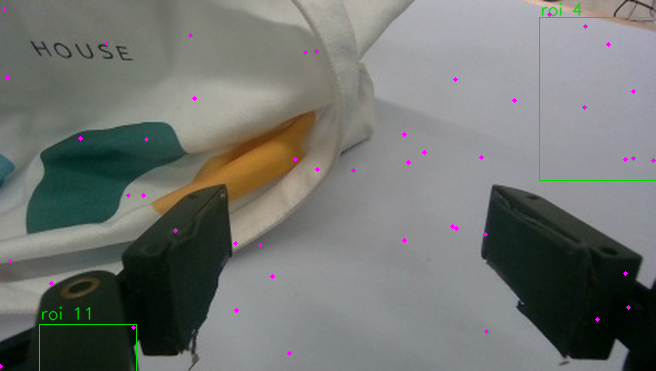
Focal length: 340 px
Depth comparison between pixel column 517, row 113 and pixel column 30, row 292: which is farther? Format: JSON {"estimate": "pixel column 517, row 113"}
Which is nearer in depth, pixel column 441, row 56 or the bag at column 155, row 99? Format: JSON {"estimate": "bag at column 155, row 99"}
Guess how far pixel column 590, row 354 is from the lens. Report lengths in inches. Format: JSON {"estimate_in": 2.7}
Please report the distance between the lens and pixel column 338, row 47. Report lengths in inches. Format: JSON {"estimate_in": 5.3}
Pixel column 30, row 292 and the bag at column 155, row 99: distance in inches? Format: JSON {"estimate_in": 4.7}
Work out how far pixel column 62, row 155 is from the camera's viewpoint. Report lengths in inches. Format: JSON {"estimate_in": 8.1}
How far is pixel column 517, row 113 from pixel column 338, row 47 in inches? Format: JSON {"estimate_in": 7.3}
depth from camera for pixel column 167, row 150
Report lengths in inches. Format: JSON {"estimate_in": 7.2}
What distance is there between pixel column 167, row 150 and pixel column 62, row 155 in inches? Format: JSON {"estimate_in": 3.1}
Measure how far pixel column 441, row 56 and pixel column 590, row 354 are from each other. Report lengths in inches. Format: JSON {"estimate_in": 10.9}
